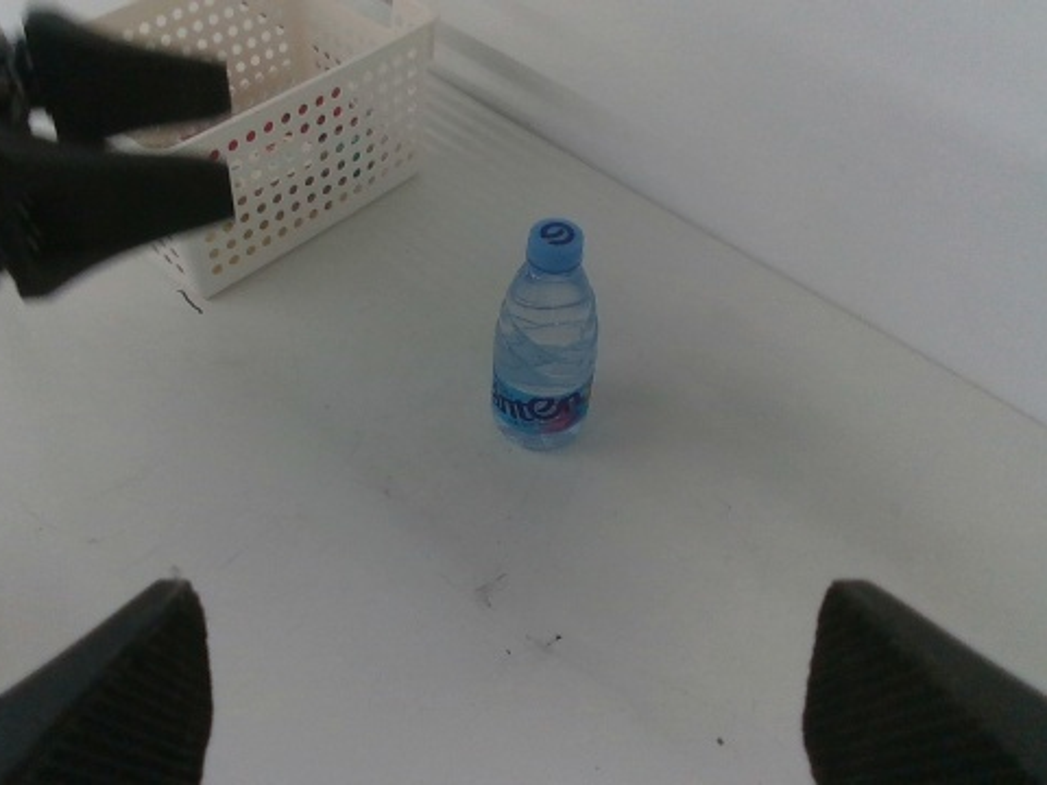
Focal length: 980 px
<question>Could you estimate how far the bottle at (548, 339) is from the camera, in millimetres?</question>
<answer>582 millimetres</answer>
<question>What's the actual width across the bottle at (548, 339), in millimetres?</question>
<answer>62 millimetres</answer>
